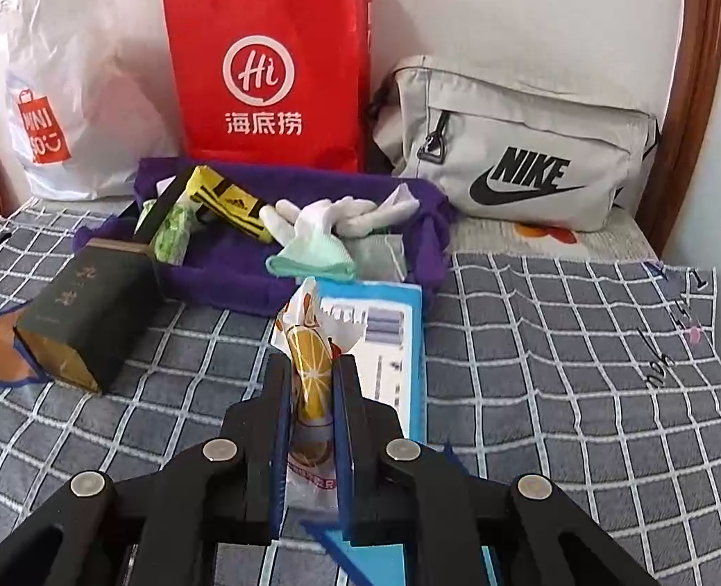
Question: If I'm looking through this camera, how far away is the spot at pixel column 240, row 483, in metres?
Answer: around 0.076 m

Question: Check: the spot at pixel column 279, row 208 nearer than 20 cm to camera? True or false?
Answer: false

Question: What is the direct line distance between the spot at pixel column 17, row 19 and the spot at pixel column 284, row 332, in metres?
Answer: around 0.503 m

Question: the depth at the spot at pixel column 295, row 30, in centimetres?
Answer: around 39.0 cm

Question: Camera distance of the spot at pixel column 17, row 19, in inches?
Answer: around 11.3 in

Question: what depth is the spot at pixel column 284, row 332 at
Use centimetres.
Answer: around 12.1 cm

